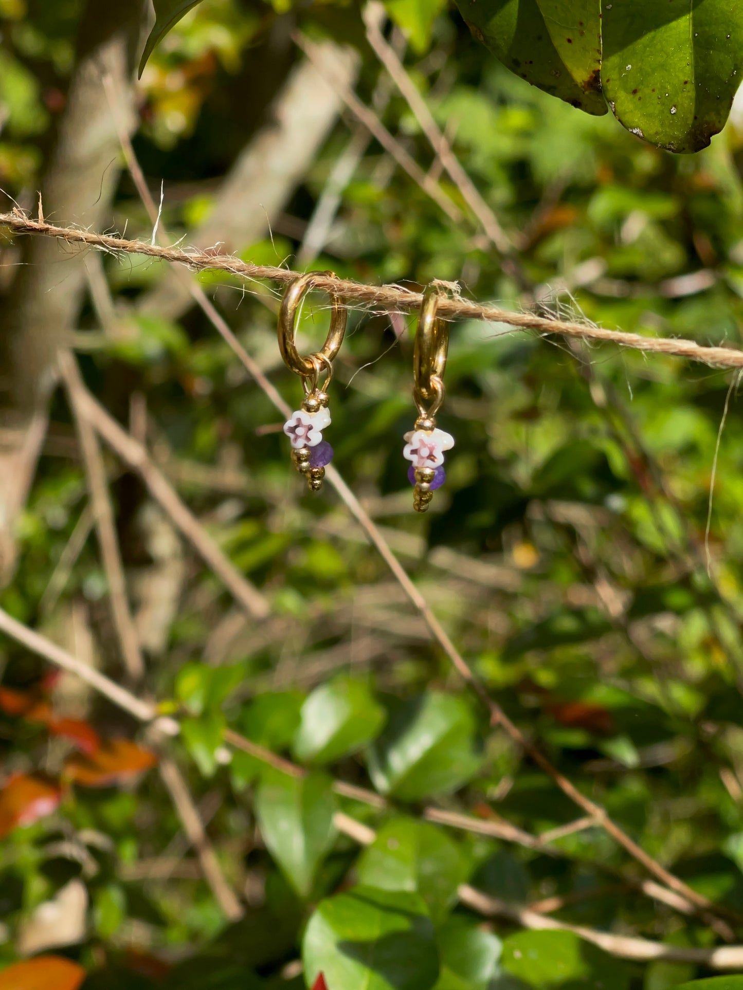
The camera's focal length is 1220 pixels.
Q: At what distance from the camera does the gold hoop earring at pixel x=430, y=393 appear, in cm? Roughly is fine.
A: 18 cm
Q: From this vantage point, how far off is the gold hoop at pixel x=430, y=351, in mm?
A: 176 mm
